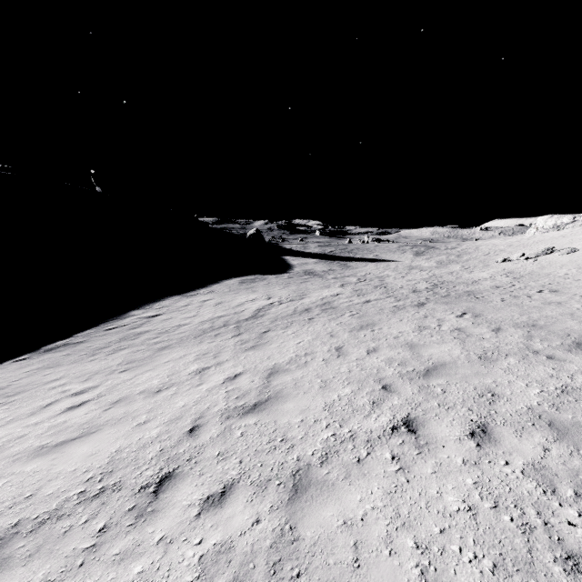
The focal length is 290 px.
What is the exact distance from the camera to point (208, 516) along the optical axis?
389 cm

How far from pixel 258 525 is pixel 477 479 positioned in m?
2.90

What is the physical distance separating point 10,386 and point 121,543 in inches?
368

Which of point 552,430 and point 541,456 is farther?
point 552,430

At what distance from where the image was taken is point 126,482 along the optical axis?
4738 millimetres

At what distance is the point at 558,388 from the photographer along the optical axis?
18.5ft

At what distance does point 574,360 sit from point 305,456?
6627 millimetres

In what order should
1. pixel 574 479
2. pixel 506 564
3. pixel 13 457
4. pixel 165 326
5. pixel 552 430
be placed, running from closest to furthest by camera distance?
1. pixel 506 564
2. pixel 574 479
3. pixel 552 430
4. pixel 13 457
5. pixel 165 326

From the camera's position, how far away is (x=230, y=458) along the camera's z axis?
4.94m

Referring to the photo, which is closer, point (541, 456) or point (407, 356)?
point (541, 456)

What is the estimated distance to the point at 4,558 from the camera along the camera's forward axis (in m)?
3.70

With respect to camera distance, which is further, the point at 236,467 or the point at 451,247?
the point at 451,247

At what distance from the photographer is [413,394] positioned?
604 cm

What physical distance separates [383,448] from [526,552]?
1933mm

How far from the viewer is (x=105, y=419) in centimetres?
686

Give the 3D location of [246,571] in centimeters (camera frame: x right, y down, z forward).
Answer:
(-48, 303, 314)

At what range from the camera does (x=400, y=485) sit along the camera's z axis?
12.8ft

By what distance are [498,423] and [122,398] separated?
28.2ft

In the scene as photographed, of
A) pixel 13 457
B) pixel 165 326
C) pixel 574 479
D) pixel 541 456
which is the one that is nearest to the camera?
pixel 574 479

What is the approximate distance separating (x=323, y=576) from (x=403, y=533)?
1.00m

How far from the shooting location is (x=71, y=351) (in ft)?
41.4

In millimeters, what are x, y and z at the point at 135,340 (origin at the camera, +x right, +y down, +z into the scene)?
(-7068, 2259, 13266)

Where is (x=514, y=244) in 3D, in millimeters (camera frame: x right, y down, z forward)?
(28074, -5889, 36594)
